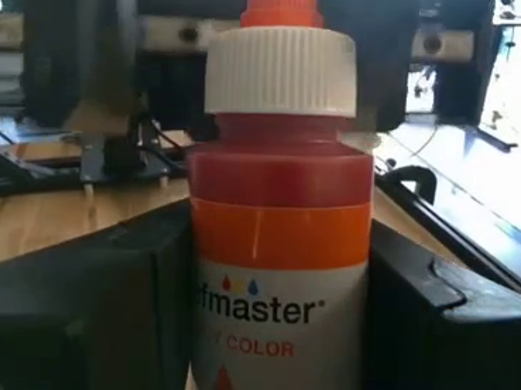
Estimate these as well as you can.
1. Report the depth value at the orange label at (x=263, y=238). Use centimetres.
7 cm
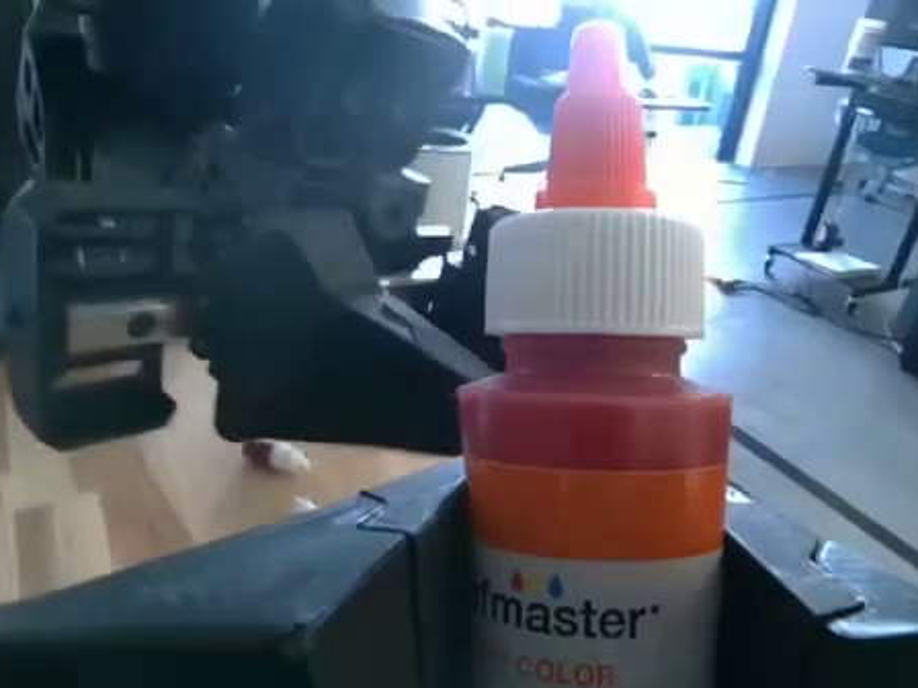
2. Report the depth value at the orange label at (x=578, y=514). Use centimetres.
7 cm
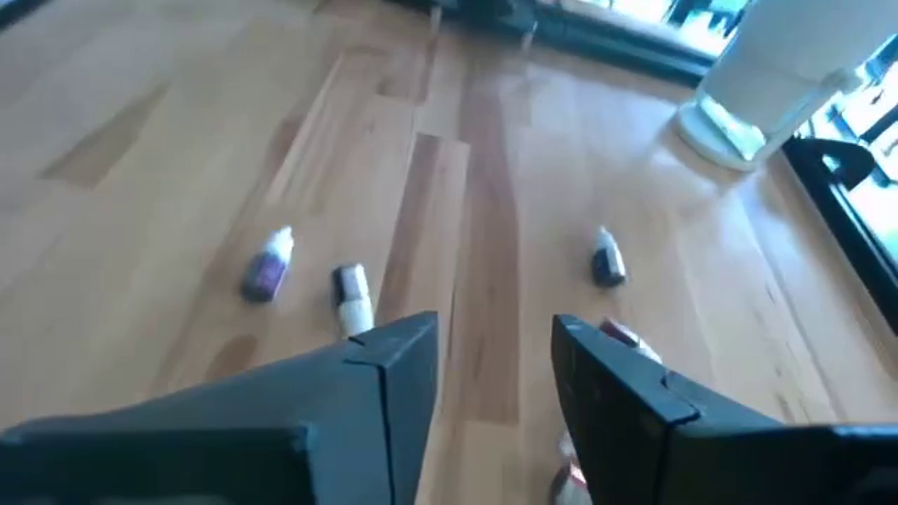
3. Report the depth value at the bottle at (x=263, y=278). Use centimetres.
25 cm
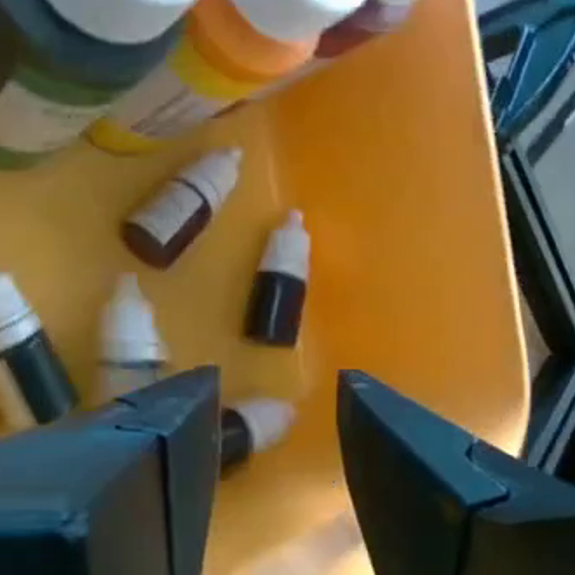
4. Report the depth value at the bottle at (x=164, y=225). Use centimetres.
17 cm
